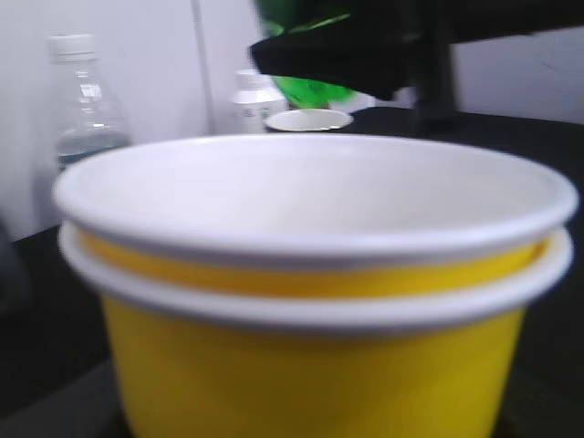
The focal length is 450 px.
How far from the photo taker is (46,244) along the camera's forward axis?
0.40 meters

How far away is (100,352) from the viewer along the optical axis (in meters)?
0.28

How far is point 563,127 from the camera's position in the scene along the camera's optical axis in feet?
2.37

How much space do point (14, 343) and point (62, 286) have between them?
0.06 meters

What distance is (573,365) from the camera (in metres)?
0.26

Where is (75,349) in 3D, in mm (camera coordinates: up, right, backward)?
(-89, -133, -279)

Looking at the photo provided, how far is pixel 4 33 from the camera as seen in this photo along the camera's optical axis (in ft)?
1.09

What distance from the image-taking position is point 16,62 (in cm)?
34.4

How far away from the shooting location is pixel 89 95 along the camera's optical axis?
0.38 meters

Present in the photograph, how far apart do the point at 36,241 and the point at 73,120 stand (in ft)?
0.38

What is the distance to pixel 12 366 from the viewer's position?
0.872 ft

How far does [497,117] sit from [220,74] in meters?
0.55

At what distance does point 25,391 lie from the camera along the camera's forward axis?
0.25m

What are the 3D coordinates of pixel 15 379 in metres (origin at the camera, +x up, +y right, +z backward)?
(-0.100, -0.157, -0.257)

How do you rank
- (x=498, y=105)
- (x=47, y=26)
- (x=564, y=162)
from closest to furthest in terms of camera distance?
1. (x=47, y=26)
2. (x=564, y=162)
3. (x=498, y=105)

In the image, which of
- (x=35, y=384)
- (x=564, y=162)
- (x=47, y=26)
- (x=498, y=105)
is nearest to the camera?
(x=35, y=384)

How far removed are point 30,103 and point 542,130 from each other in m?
0.70

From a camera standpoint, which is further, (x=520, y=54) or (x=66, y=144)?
(x=520, y=54)

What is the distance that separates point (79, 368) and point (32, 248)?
0.570 ft

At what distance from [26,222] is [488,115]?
28.89 inches

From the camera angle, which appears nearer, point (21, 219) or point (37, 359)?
point (37, 359)

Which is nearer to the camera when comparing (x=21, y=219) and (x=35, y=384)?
(x=35, y=384)

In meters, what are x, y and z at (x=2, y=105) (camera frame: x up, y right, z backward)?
(0.075, -0.221, -0.346)
